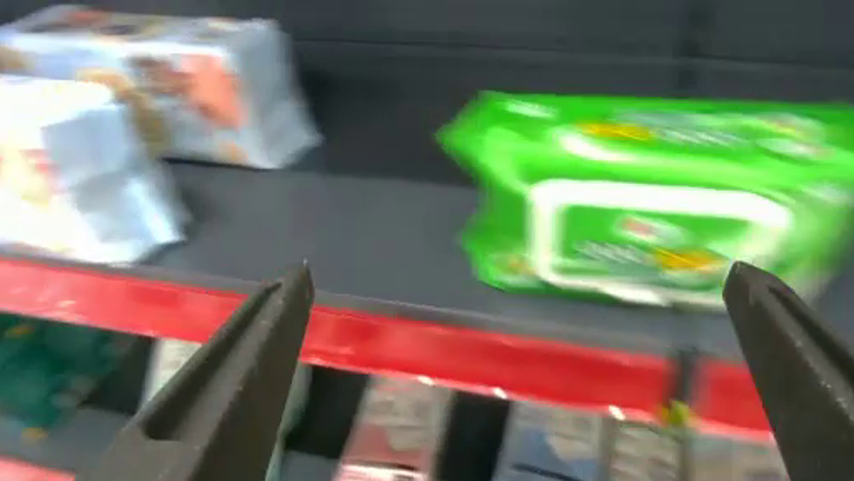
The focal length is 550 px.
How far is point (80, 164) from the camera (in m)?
0.33
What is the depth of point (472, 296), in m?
0.34
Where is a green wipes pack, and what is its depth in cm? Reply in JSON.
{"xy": [648, 189], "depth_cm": 27.2}
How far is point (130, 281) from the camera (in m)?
0.37
